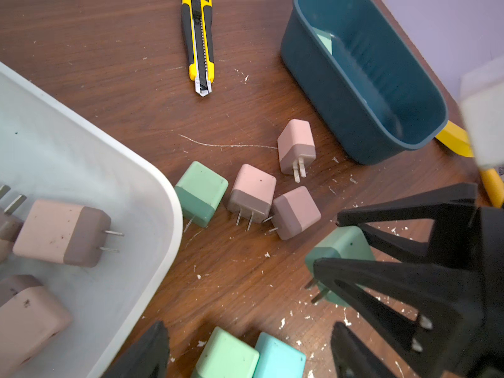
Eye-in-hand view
How much up-down offset separates the teal-blue plug located at (281, 358) from the TCP's approach line in the tool frame (mm)? Digits only. Count down as positive.
96
For the gripper to line up with the green plug located at (224, 356), what vertical move in the gripper's own frame is needed (mm)? Digits only. Positive means down.
82
Relative to the gripper, how far over to the left or right is the teal-blue plug located at (281, 358) (mm)? Digits only. Use signs: + is right.
29
In this wrist-cam shot, is the green plug located at (224, 356) on the left or the right side of the fingers?
left
In gripper-forward terms, how far away is the teal-blue plug located at (281, 358) from the tips (mm)? Digits only.
41
how far forward along the approach axis is the green plug located at (224, 356) relative to the finger tips
Report lengths in mm. Digits only.
34
